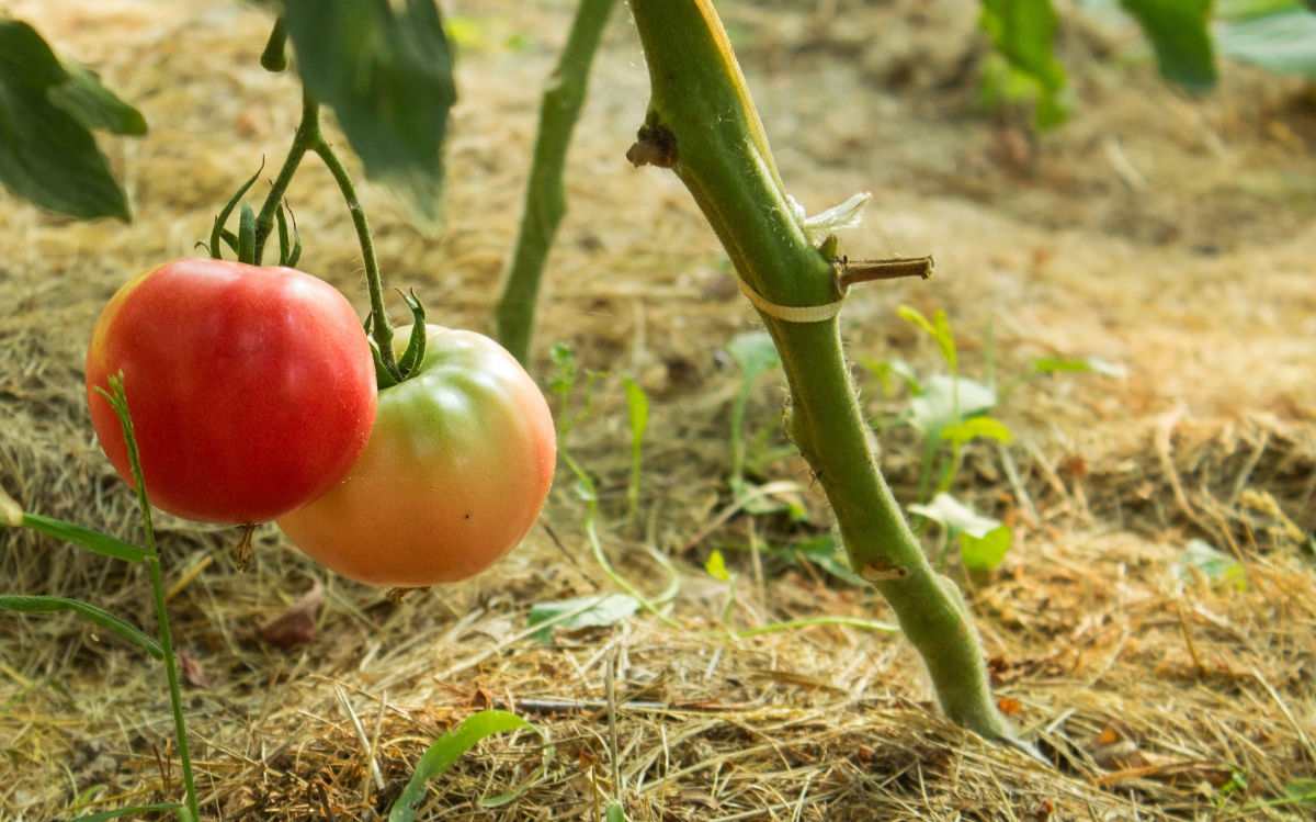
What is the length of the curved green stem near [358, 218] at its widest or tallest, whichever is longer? About 9.0 cm, I think.
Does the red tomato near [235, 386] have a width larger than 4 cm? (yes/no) yes
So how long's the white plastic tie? Around 2.8 cm, longest side.
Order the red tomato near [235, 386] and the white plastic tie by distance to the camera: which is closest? the red tomato
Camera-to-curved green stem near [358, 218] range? It's 47.2 cm away.
